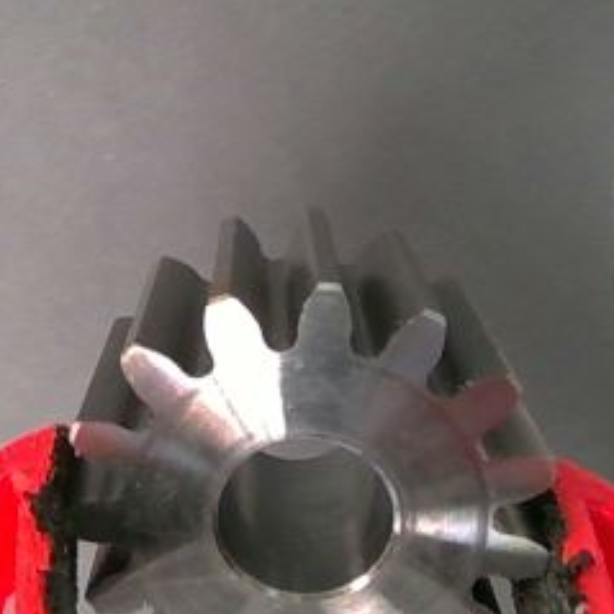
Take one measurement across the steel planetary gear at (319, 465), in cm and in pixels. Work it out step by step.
Real size ~ 4.0 cm
Edges: (82, 475), (549, 457)
Apparent size = sqrt((549 - 82)**2 + (475 - 457)**2) = 467 px
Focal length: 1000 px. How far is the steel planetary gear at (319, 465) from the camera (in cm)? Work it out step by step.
Depth = focal length * real size / apparent size = 1000 * 4.0 / 467 = 8.6 cm
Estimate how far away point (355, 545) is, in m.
0.087
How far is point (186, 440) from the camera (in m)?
0.083
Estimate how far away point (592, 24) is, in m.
0.168
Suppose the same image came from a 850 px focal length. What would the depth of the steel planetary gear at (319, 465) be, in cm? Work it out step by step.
Depth = focal length * real size / apparent size = 850 * 4.0 / 467 = 7.3 cm
